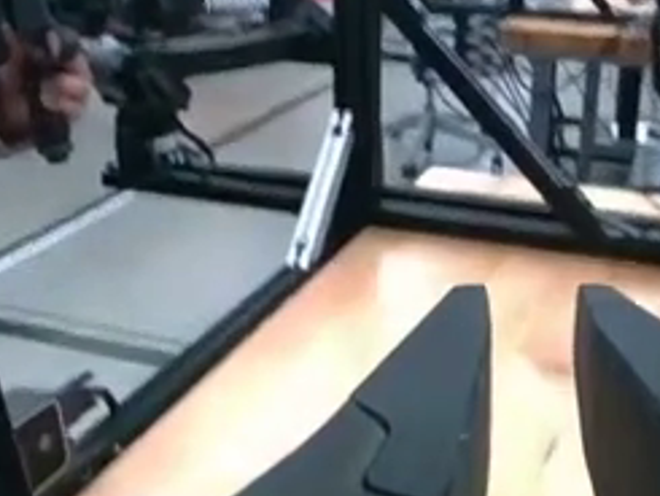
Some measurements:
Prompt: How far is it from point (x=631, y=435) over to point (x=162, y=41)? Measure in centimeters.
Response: In the real scene, point (x=631, y=435) and point (x=162, y=41) are separated by 86.0cm, point to point.

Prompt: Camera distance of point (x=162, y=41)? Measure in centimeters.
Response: Point (x=162, y=41) lies at roughly 88.8cm from the camera.

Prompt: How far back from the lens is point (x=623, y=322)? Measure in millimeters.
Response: The range from the camera to point (x=623, y=322) is 89mm.

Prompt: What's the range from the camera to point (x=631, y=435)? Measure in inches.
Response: The distance between the lens and point (x=631, y=435) is 3.2in.

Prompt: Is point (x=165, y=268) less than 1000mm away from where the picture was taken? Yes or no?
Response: No

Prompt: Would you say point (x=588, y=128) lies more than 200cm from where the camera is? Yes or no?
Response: Yes

